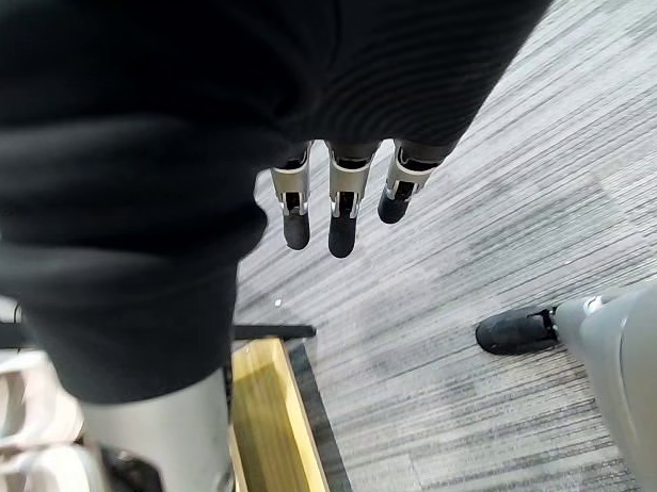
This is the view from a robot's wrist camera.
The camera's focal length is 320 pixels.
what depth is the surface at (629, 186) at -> Maybe 49.0 cm.
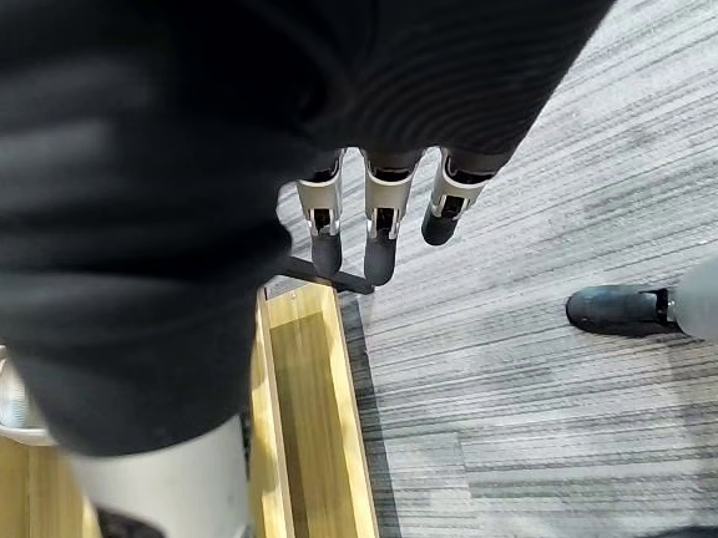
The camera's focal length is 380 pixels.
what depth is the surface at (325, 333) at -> Maybe 64.1 cm.
